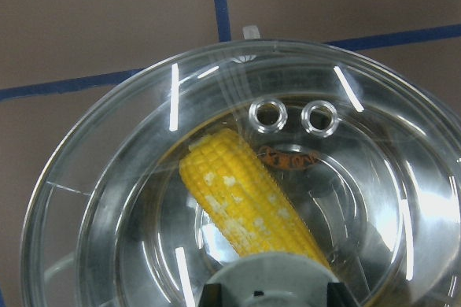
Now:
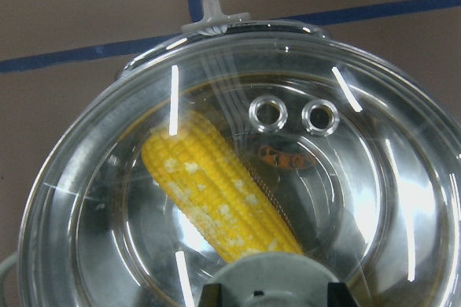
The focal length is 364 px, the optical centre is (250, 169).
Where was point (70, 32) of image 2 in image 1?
[111, 57]
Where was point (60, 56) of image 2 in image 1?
[101, 79]
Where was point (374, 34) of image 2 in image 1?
[394, 60]
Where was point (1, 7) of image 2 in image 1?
[49, 34]
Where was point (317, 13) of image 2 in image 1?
[340, 41]
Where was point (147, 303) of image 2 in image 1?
out of view
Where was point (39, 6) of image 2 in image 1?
[84, 33]
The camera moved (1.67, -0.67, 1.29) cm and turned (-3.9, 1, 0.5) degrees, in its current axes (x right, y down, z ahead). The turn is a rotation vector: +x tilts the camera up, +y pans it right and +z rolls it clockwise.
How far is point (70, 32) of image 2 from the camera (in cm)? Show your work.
Match in image 1: (111, 57)
Lens distortion: small
Corrected for the turn = (111, 57) rotated by (3.9, -1, -0.5) degrees = (99, 30)
Disparity in x = 99 - 70 = 29 px
Pixels from centre = 99 - 250 = -151 px
Depth = (focal length · move right - pixels from centre · move ahead) / disparity = (364 · 1.67 - (-151) · 1.29) / 29 = (607.88 - (-194.79)) / 29 = 802.67 / 29 = 27.7 cm
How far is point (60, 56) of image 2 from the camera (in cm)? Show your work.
Match in image 1: (101, 79)
Lens distortion: small
Corrected for the turn = (101, 79) rotated by (3.9, -1, -0.5) degrees = (90, 53)
Disparity in x = 90 - 60 = 30 px
Pixels from centre = 90 - 250 = -160 px
Depth = (focal length · move right - pixels from centre · move ahead) / disparity = (364 · 1.67 - (-160) · 1.29) / 30 = (607.88 - (-206.4)) / 30 = 814.28 / 30 = 27.1 cm
